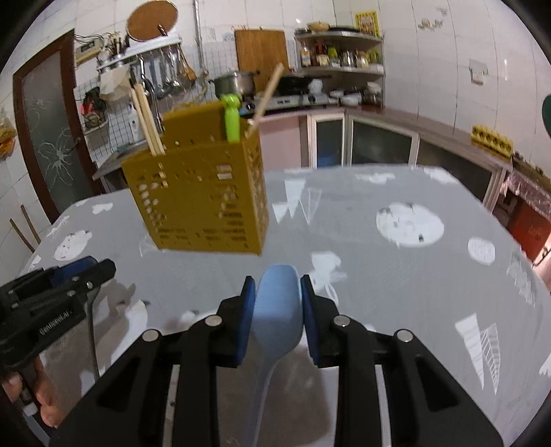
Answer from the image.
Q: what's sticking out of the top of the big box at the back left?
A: long-handled utensils
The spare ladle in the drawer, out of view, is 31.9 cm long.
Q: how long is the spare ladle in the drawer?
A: The spare ladle is 31.9 cm long.
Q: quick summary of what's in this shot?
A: A kitchen scene with a yellow box of utensils on a grey surface, a light blue spoon-like object in the middle, and black and blue equipment in the foreground.
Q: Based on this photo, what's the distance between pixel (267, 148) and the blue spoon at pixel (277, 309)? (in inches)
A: approximately 46.4 inches
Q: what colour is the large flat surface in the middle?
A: grey
